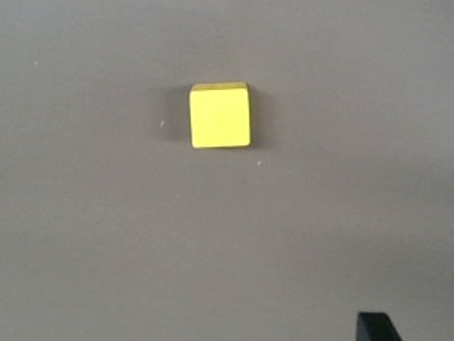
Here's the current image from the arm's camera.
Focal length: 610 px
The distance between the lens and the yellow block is 52 centimetres.
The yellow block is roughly 5 centimetres across.
